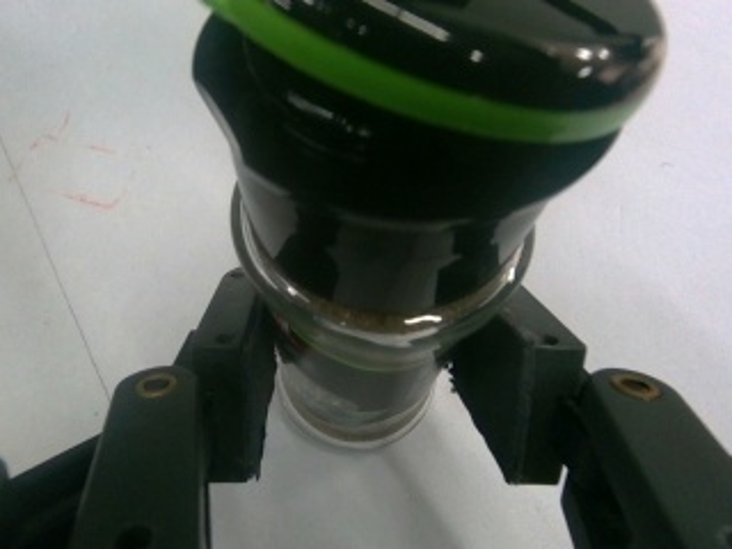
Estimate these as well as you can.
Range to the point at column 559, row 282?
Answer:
Roughly 15.5 centimetres.
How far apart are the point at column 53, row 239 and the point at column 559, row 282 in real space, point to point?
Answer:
Roughly 15.9 centimetres.
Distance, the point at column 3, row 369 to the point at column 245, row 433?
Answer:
Roughly 10.1 centimetres.
